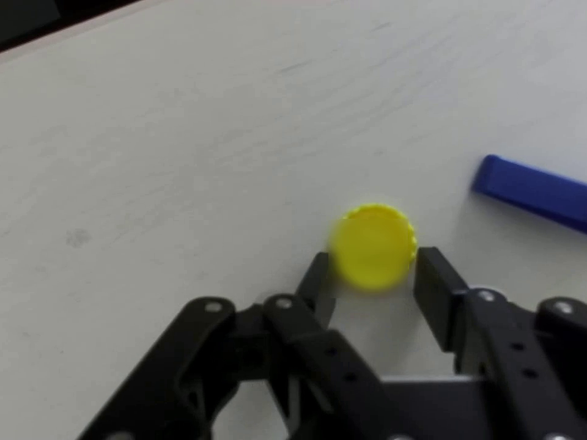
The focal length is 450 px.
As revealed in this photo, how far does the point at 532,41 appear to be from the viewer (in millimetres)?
172

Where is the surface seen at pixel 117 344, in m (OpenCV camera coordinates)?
(-0.063, 0.045, 0.160)

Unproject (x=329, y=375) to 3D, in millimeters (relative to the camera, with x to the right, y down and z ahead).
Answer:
(7, 31, 89)

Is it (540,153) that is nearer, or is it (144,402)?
(144,402)

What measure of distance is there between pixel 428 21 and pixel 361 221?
79 mm

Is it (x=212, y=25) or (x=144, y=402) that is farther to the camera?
(x=212, y=25)

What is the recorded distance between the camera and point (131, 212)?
160 mm

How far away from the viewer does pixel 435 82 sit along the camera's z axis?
0.554 ft

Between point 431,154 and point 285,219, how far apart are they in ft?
0.198

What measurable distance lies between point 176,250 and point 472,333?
101 millimetres

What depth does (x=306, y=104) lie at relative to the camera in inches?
6.49

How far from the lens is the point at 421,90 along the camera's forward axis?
0.169m

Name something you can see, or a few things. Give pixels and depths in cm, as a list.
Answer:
- yellow chip (372,247): 16.4 cm
- tabletop (115,183): 15.9 cm

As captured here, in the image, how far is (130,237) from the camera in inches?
6.30

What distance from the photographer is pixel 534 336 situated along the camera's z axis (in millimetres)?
102

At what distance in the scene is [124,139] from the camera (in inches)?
6.27

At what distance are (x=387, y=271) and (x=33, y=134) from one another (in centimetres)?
13.4
